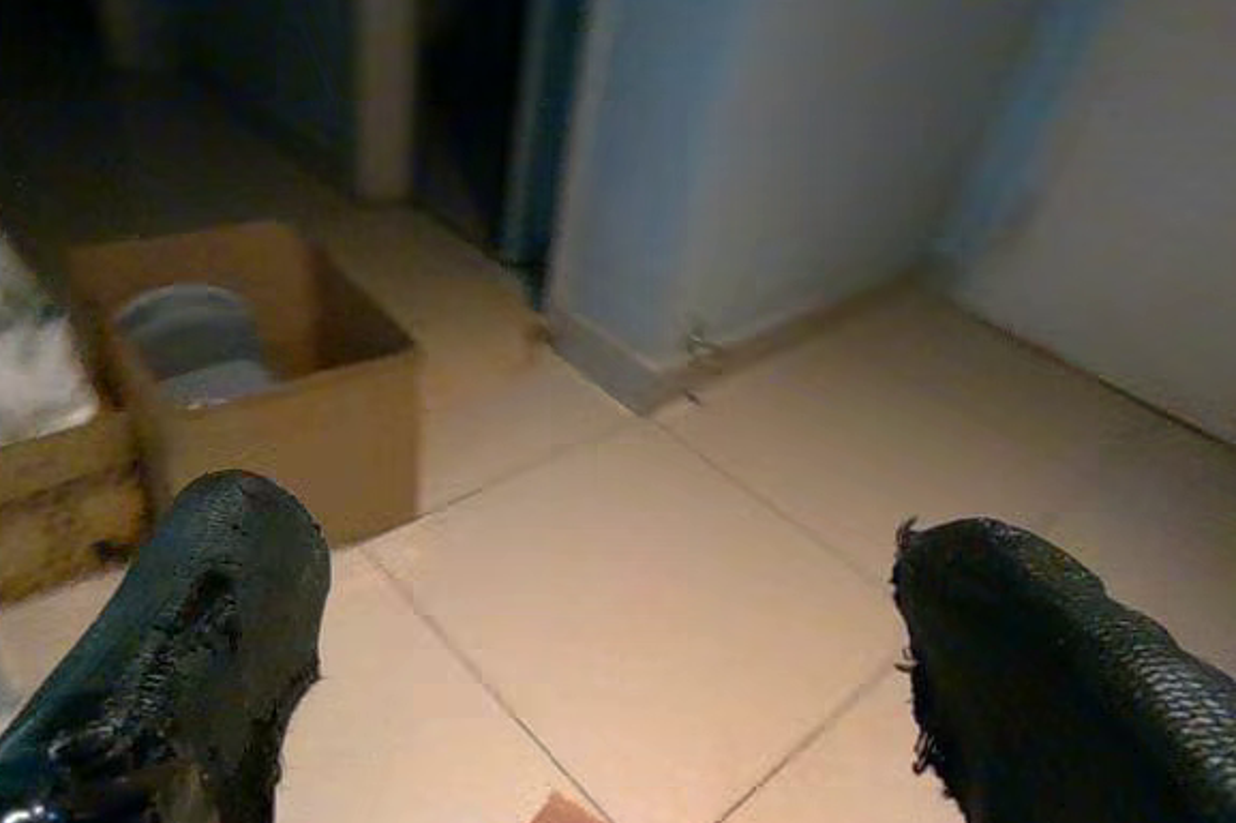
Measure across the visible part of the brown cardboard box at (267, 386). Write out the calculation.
Real size ~ 31.2 cm
Opposite edges: (126, 406), (417, 365)
Apparent size = sqrt((417 - 126)**2 + (406 - 365)**2) = 294 px
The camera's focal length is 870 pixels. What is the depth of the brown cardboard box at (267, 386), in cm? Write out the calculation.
Depth = focal length * real size / apparent size = 870 * 31.2 / 294 = 92.3 cm
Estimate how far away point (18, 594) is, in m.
0.974
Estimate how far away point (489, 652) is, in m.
1.008
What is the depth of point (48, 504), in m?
0.934
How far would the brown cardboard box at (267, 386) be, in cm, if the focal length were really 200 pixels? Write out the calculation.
Depth = focal length * real size / apparent size = 200 * 31.2 / 294 = 21.2 cm
